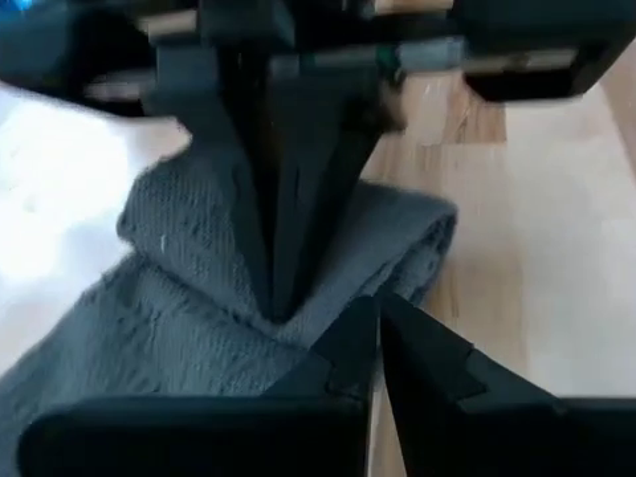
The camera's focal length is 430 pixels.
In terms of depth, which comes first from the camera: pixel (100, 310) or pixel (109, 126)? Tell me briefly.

Pixel (100, 310), I think.

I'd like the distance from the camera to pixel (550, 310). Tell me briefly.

Roughly 5.7 inches from the viewpoint.

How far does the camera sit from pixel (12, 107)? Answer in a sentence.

I'd say 14.6 inches.

